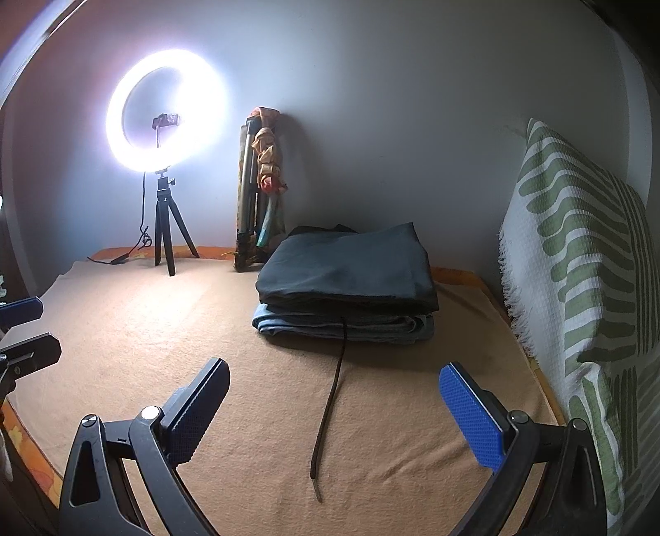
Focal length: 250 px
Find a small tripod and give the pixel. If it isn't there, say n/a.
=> (163, 194)
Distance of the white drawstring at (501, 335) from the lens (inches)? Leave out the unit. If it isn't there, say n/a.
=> n/a
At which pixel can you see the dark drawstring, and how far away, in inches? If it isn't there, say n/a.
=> (328, 408), 9.8 inches
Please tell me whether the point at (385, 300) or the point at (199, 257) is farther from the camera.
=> point at (199, 257)
